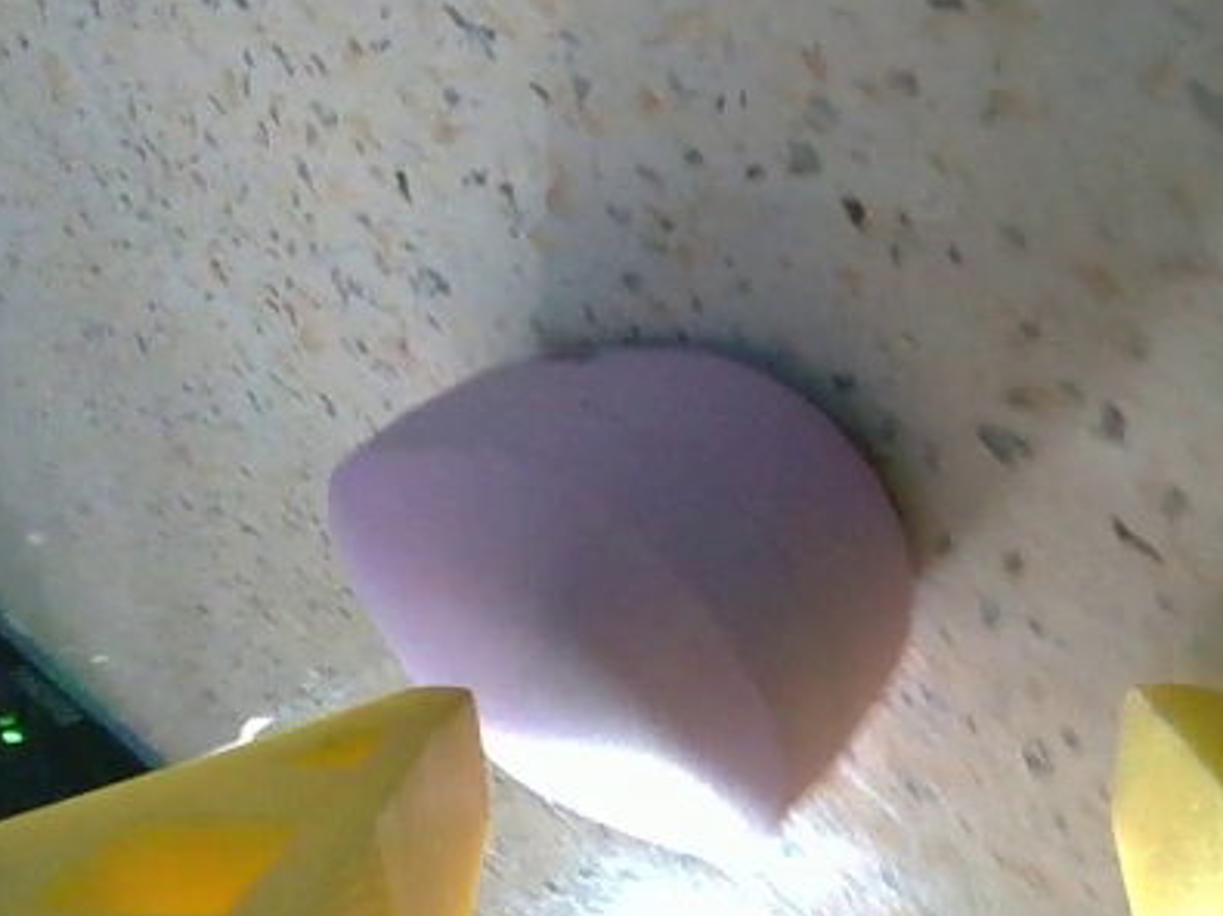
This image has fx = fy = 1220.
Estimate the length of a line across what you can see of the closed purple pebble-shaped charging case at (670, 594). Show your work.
Real size ≈ 4.5 cm
Edge pixels: (456, 388), (837, 756)
Size in pixels = sqrt((837 - 456)^2 + (756 - 388)^2) = 530 px
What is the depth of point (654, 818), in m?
0.10
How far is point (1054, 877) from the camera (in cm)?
11.5
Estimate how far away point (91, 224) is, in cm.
19.3
